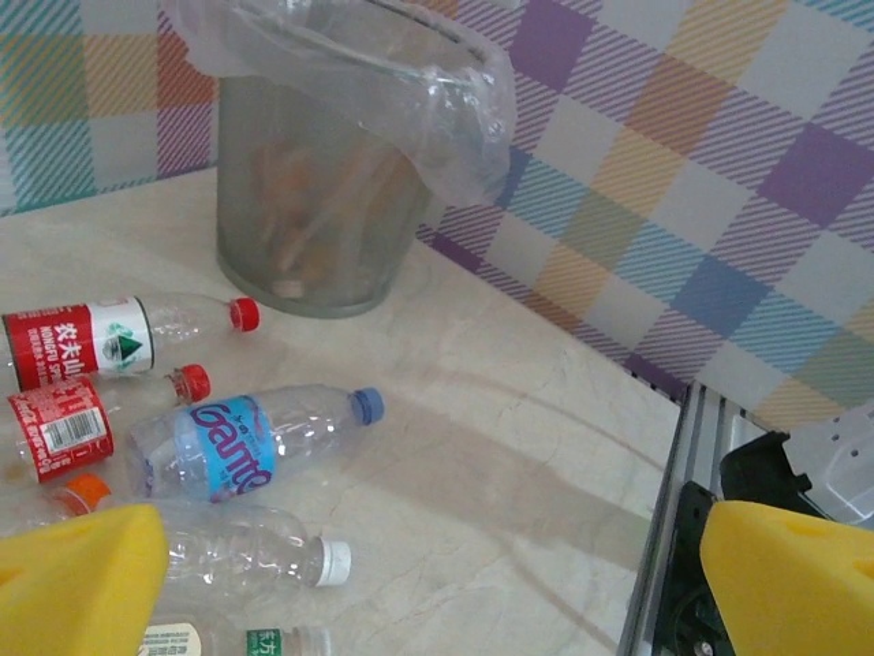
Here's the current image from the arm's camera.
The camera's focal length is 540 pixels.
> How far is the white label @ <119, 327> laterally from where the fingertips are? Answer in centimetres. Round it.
left: 24 cm
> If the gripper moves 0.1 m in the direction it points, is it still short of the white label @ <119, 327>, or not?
yes
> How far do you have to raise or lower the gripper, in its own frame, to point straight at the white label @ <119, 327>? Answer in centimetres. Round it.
down: 11 cm
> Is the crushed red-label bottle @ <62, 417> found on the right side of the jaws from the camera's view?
no
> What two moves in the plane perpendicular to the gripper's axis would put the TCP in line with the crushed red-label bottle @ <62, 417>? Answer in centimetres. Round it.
left: 24 cm / down: 13 cm
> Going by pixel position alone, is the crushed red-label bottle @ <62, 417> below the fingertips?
no
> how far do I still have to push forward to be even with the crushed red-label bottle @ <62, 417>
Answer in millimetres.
217 mm
